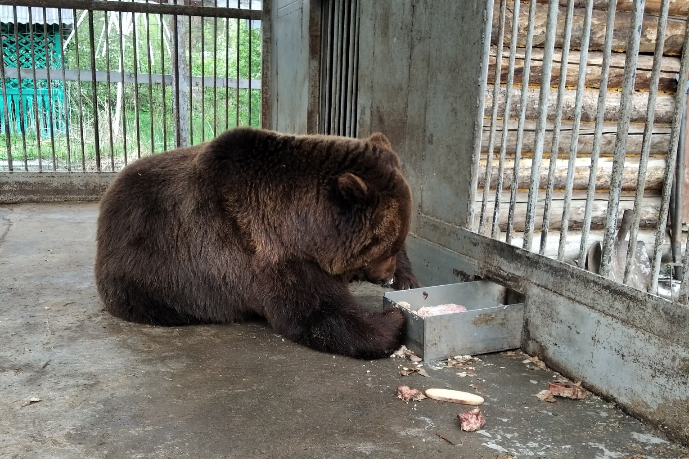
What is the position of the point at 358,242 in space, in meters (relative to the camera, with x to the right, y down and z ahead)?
(0.09, 0.08, 3.58)

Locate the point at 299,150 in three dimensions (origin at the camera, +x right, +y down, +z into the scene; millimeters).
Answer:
(-293, -517, 3734)

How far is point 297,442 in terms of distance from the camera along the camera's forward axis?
257 centimetres

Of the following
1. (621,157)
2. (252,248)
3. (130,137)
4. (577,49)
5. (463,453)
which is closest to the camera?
(463,453)

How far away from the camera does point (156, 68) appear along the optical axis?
16859 millimetres

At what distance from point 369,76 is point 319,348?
10.1 feet

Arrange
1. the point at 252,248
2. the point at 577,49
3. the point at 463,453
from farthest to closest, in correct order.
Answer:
the point at 577,49
the point at 252,248
the point at 463,453

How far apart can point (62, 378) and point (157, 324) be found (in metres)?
0.89

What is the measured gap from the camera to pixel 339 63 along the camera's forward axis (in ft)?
21.6

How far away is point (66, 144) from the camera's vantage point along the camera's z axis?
383 inches

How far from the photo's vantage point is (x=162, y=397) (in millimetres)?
2982

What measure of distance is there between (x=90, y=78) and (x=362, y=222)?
25.3ft

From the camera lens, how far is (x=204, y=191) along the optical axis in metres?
3.87

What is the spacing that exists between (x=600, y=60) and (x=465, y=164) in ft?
7.01

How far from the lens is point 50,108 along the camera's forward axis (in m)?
8.98

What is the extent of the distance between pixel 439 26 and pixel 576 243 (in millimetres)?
2575

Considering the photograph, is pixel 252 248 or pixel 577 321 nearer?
pixel 577 321

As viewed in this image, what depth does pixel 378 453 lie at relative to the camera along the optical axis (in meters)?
2.50

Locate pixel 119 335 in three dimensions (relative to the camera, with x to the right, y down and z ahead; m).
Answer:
(-1.52, 0.72, 3.84)

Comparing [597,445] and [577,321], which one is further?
[577,321]

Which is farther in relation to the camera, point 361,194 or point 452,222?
point 452,222

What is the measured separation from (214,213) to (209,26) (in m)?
16.9

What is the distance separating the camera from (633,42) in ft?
9.39
